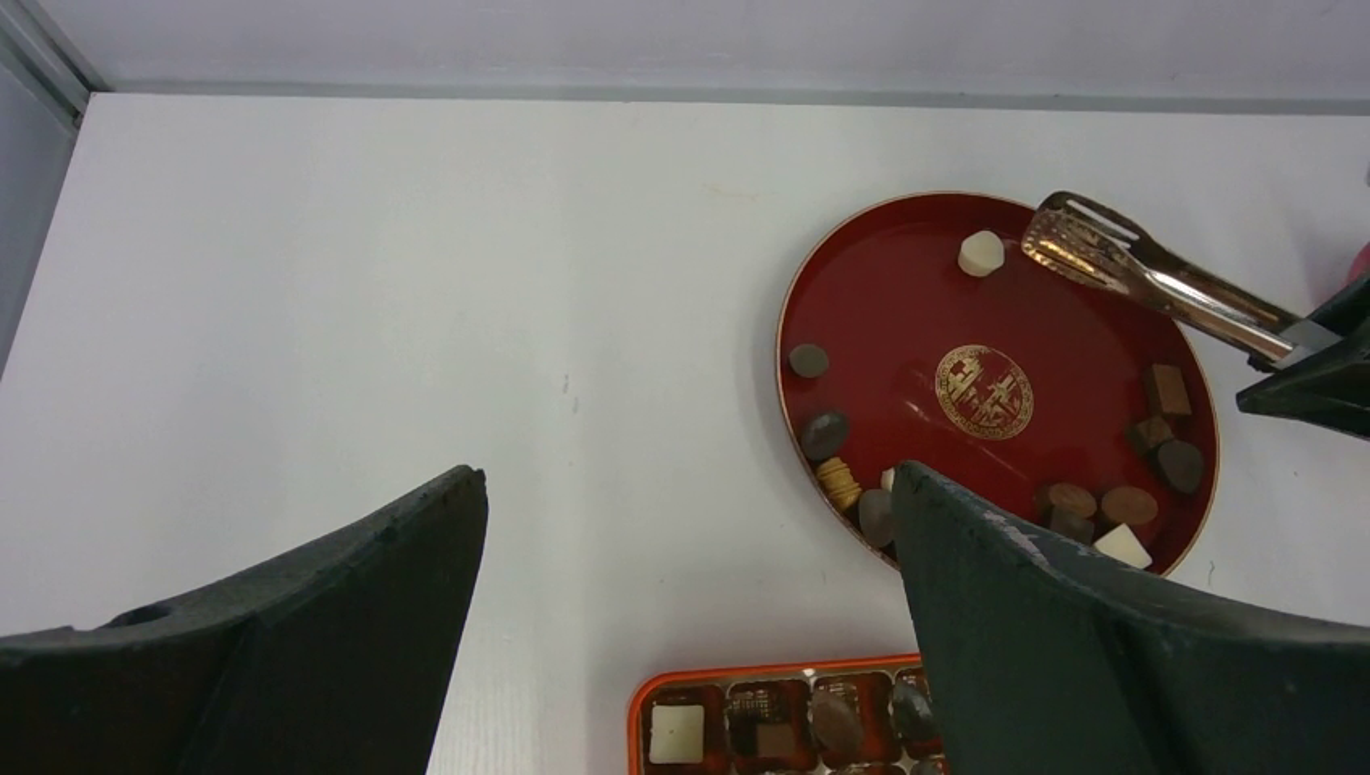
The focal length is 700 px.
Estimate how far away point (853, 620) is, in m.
0.408
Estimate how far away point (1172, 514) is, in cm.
44.2
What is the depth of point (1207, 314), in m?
0.364
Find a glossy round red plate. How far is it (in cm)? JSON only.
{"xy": [983, 380], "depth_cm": 47.7}
